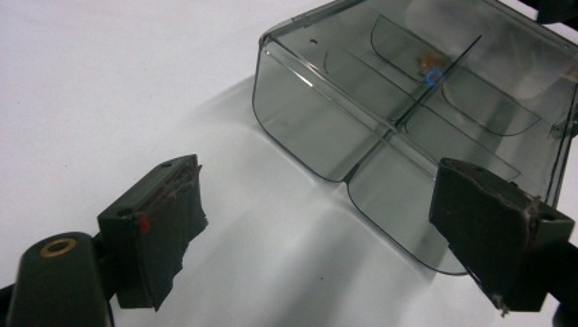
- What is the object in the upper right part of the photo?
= A transparent plastic container
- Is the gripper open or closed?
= Open
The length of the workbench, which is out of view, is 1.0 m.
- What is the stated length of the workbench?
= 1.0 m
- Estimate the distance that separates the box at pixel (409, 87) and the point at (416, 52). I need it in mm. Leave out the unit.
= 47
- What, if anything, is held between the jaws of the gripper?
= Nothing
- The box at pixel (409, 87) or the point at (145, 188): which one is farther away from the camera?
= box at pixel (409, 87)
